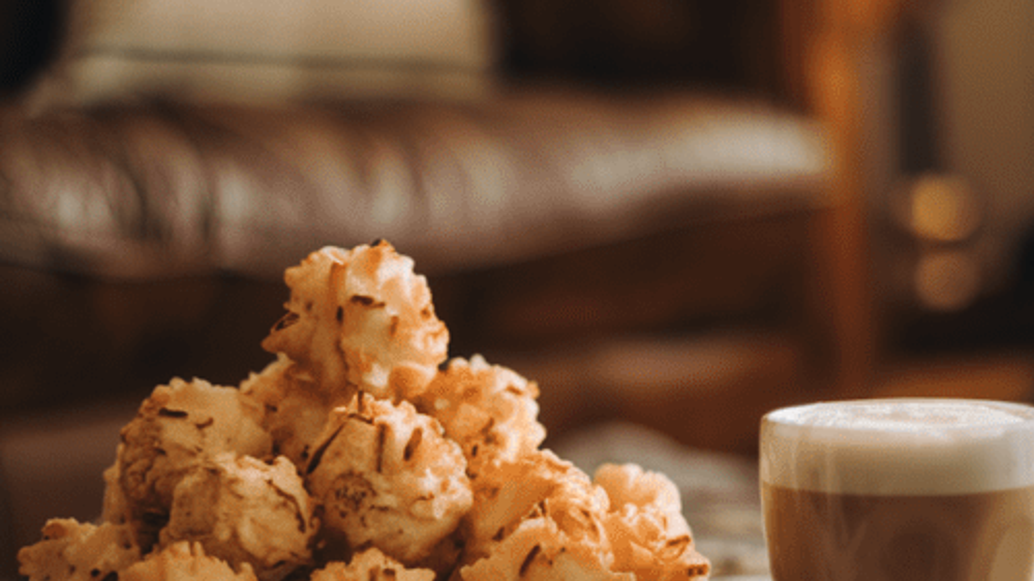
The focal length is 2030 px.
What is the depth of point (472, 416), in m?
0.633
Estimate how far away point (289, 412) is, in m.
0.618
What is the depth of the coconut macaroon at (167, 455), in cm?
60.7
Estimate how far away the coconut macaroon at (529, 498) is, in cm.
58.9
